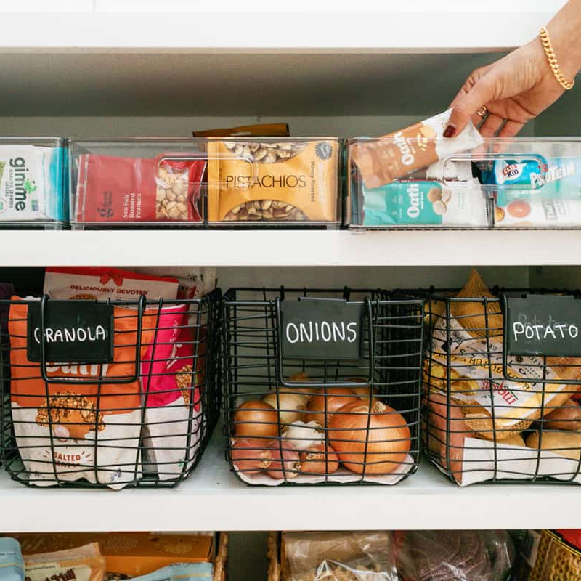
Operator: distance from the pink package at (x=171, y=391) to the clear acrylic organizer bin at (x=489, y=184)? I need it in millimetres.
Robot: They're about 338 millimeters apart.
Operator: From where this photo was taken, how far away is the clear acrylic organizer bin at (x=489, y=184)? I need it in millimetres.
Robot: It's about 713 millimeters away.
